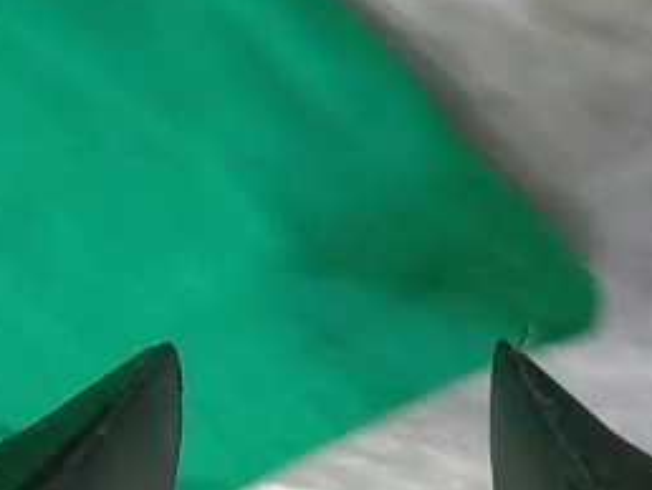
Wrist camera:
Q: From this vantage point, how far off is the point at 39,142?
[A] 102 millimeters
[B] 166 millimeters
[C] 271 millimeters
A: B
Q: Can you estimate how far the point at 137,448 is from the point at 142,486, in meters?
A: 0.006 meters
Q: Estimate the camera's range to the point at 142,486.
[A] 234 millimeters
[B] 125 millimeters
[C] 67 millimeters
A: B
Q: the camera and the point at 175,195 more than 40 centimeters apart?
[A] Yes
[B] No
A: B
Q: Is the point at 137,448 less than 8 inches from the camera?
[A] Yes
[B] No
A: A
